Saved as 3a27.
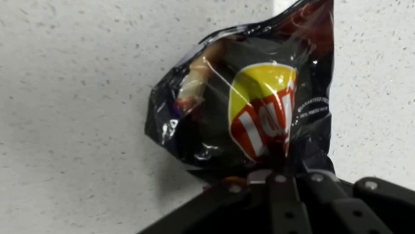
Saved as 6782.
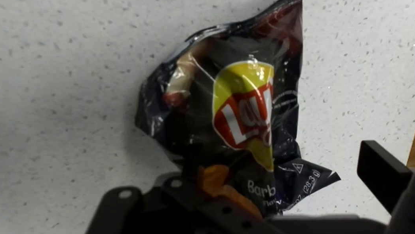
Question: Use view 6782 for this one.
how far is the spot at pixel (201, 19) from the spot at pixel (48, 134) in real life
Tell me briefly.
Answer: The distance is about 12.0 centimetres.

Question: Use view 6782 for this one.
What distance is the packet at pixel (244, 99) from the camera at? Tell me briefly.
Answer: Roughly 15.0 centimetres.

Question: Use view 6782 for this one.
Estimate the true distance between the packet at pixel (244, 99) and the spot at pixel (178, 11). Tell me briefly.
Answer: Best guess: 7.2 centimetres.

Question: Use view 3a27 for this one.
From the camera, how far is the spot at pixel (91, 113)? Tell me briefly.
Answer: It's 23.8 centimetres away.

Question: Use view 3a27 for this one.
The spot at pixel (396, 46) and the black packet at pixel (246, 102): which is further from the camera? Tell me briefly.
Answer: The spot at pixel (396, 46) is further away.

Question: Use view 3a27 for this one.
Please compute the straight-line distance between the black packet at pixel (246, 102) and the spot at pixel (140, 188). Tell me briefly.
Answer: roughly 15.2 centimetres

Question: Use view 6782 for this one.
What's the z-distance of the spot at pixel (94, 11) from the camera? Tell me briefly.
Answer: 17.0 centimetres or so.

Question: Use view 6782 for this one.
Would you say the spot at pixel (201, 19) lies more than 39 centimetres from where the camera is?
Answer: No.

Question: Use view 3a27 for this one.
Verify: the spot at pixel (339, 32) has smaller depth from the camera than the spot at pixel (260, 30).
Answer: No.

